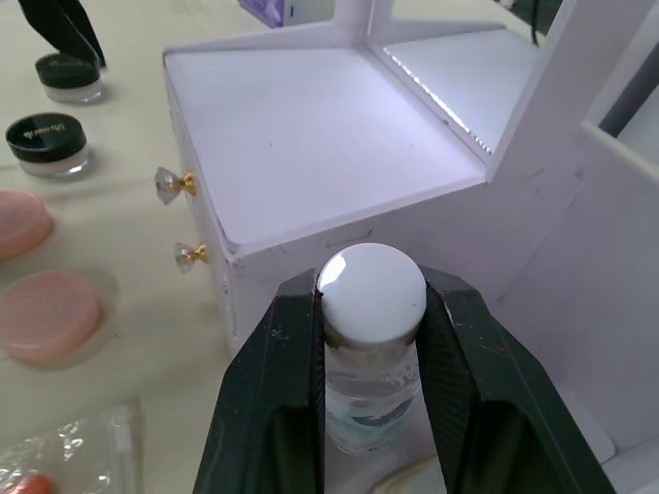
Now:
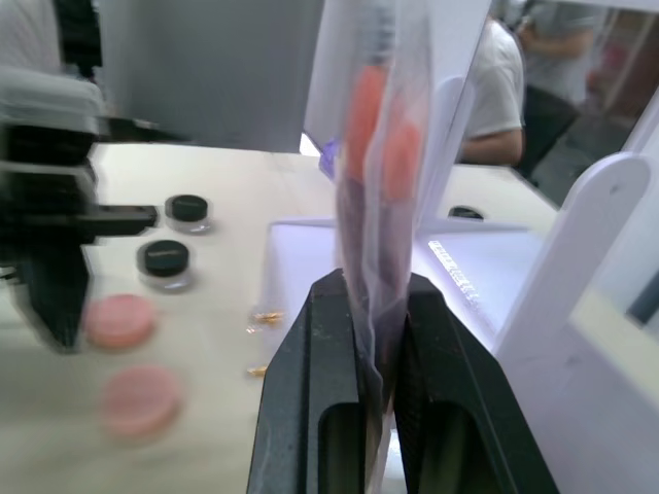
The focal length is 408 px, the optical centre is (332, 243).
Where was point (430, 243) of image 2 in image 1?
[382, 57]
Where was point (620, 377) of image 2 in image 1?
[632, 182]
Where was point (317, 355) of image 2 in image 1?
on the gripper
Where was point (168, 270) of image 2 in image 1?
[56, 152]
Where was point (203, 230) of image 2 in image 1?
[96, 97]
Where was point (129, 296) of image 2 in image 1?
[10, 193]
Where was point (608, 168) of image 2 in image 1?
out of view
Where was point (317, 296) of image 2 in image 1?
on the gripper
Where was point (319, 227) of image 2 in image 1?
[231, 54]
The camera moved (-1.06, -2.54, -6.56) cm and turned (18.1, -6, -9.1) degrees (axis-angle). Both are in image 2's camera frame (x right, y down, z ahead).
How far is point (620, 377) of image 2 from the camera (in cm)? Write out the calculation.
In image 1: (632, 182)
Lens distortion: small
Without the rotation = (632, 182) rotated by (-18.1, 6, 9.1) degrees = (708, 370)
Parallax in x = 708 - 620 = 88 px
Pixels from centre = 708 - 332 = 376 px
Depth = (focal length · move right - pixels from centre · move ahead) / parallax = (408 · (-1.06) - 376 · (-6.56)) / 88 = (-432.48 - (-2466.56)) / 88 = 2034.08 / 88 = 23.1 cm
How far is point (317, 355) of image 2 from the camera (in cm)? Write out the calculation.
In image 1: it moves with the camera, so can't triangulate
Depth by eye ≈ 6.2 cm
